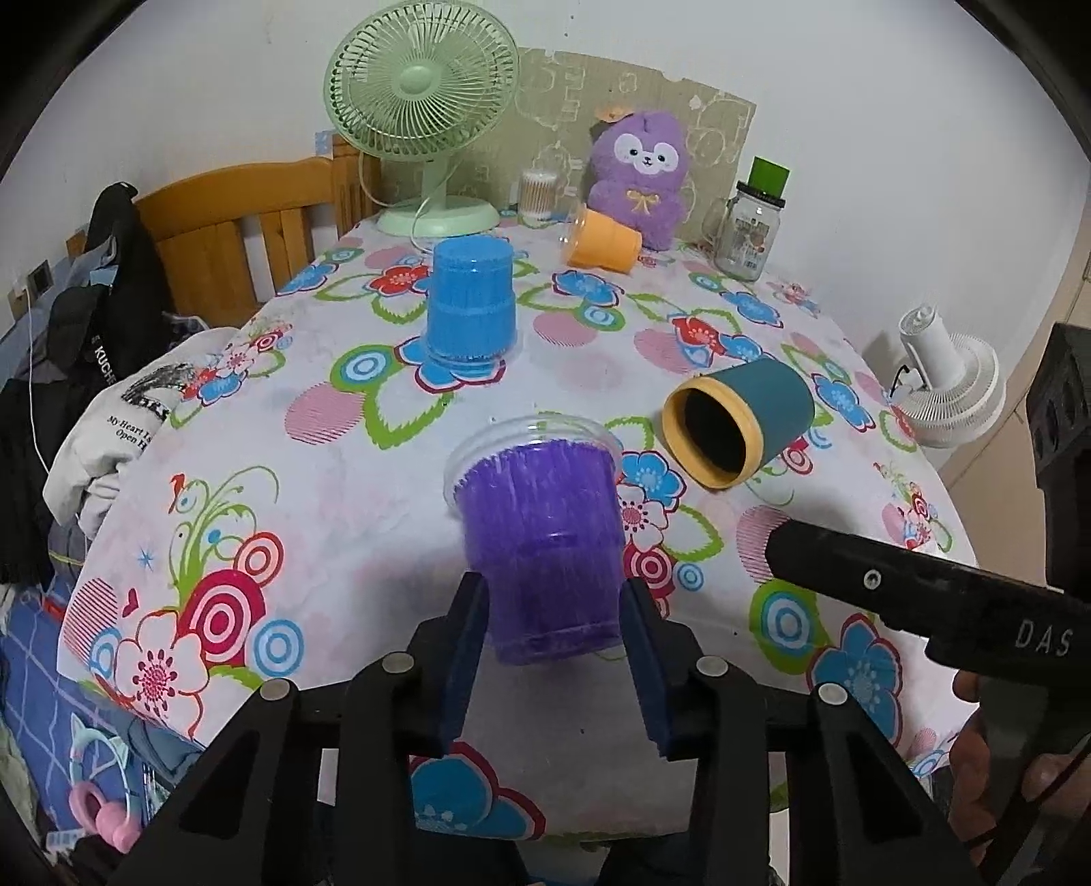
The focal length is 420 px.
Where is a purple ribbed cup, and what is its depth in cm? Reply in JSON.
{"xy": [543, 539], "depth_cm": 13.6}
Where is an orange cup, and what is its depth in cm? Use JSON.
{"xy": [604, 239], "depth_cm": 39.5}
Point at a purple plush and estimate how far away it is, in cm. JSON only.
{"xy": [645, 174], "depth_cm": 44.7}
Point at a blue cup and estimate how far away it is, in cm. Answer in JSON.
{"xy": [469, 307], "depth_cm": 25.3}
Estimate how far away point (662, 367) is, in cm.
31.8
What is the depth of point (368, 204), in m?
0.52
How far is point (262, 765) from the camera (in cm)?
4.5
